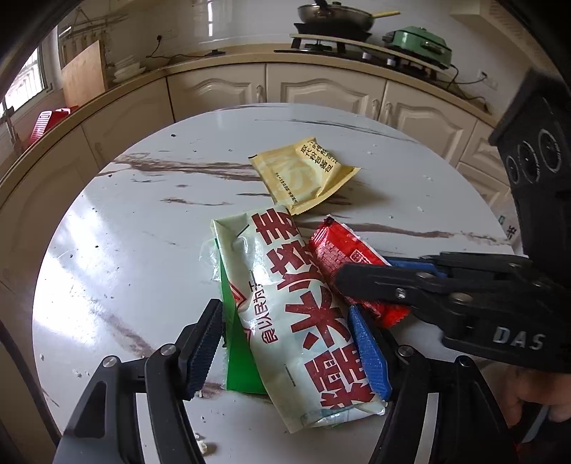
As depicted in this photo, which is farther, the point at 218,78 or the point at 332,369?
the point at 218,78

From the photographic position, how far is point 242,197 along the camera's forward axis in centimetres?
17.5

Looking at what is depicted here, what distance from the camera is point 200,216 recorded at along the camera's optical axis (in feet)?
0.54

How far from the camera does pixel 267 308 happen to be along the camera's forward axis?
11.3 centimetres

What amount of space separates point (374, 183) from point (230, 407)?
0.20 m

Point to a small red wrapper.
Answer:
(342, 253)

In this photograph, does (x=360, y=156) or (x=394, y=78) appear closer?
(x=360, y=156)

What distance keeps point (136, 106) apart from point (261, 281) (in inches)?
28.70

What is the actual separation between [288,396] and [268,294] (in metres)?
0.05

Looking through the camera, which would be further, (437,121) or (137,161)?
(437,121)

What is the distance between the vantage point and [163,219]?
0.16m

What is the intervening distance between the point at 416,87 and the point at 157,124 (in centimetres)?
88.1

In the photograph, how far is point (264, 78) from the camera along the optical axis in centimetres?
57.0

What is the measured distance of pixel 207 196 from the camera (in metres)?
0.18

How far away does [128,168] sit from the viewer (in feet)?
0.70

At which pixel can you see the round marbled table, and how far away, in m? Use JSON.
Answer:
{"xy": [106, 250], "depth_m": 0.144}

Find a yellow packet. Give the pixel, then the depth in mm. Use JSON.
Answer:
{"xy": [303, 175], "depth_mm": 180}

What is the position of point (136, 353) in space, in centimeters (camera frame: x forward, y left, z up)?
(10.2, 8.9, -6.0)

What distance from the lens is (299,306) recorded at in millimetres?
112

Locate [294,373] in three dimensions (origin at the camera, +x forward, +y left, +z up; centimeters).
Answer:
(9.7, -0.4, -5.8)
